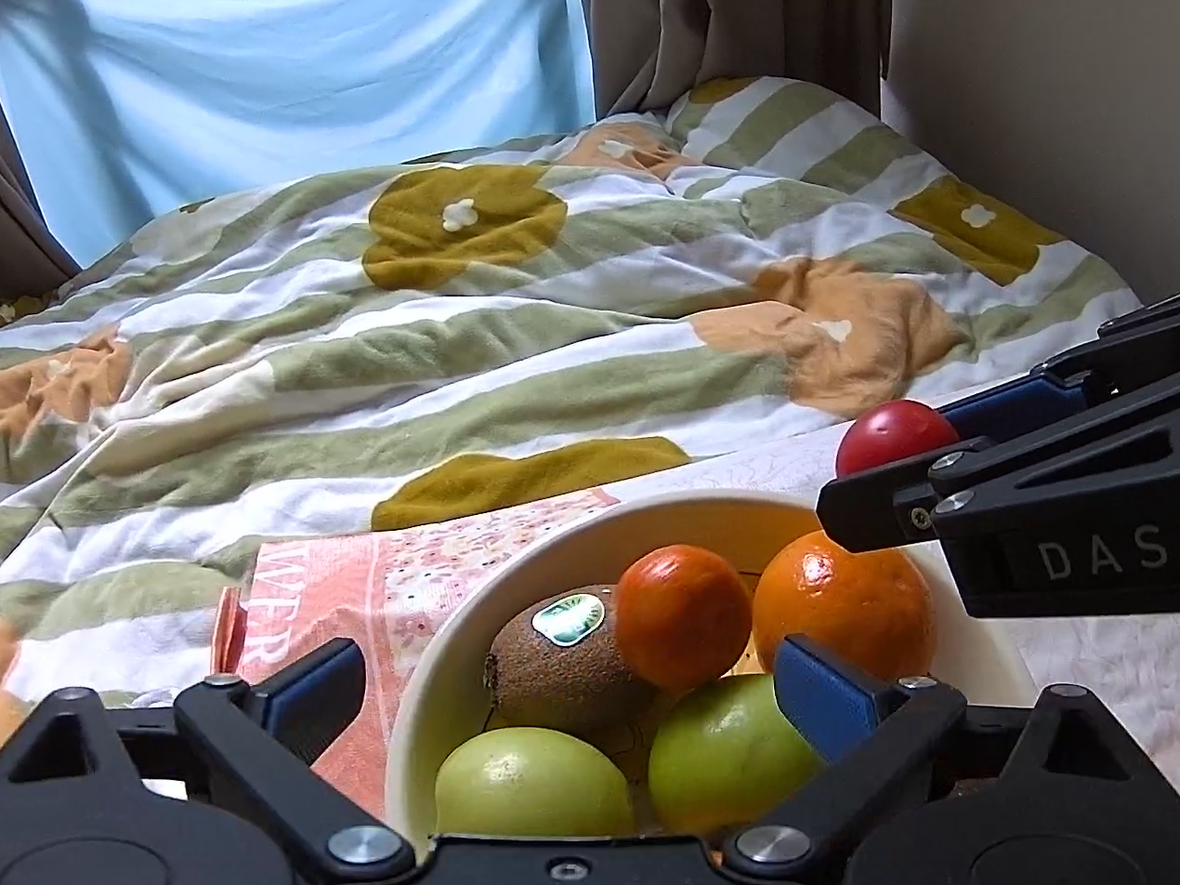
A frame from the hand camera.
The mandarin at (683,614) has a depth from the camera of 18 centimetres.
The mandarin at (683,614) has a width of 4 centimetres.
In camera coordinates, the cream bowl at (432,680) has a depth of 21 centimetres.
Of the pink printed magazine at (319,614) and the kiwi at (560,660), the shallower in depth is the kiwi.
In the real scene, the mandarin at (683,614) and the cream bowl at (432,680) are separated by 8 centimetres, point to point.
